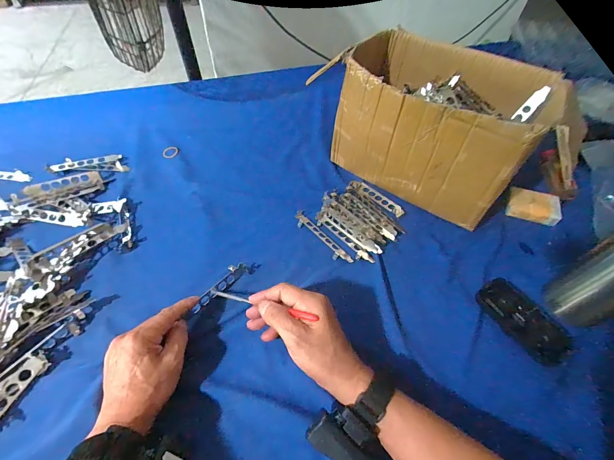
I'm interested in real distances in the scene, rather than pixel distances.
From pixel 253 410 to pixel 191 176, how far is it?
1.361ft

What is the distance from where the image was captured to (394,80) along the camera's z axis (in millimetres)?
593

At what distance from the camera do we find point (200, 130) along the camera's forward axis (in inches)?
26.80

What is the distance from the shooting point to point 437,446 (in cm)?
26.9

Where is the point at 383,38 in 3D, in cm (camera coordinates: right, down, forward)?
(13.5, -33.8, 52.6)

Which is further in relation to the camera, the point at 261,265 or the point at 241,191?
the point at 241,191

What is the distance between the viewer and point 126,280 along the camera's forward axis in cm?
43.7

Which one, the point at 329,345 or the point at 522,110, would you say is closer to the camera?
the point at 329,345

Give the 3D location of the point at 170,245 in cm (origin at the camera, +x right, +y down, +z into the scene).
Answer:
(-21.8, 2.5, 47.7)

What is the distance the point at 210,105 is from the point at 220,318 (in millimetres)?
580

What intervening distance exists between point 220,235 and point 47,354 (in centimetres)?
25.6

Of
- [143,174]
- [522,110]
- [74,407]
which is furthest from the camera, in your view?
[143,174]

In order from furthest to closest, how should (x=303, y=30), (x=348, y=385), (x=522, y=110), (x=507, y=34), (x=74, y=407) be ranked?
(x=507, y=34) > (x=303, y=30) > (x=522, y=110) > (x=74, y=407) > (x=348, y=385)

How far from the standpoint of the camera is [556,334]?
0.399 metres

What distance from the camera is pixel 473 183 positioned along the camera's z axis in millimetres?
438

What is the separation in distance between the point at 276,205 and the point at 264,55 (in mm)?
795

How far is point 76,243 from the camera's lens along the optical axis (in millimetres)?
449

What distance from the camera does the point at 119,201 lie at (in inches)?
20.01

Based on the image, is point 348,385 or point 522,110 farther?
point 522,110

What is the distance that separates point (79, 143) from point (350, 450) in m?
0.754

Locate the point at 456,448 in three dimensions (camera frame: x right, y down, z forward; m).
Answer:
(0.133, 0.195, 0.267)

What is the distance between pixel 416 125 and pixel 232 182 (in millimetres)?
328

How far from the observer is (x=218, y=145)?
2.101 ft
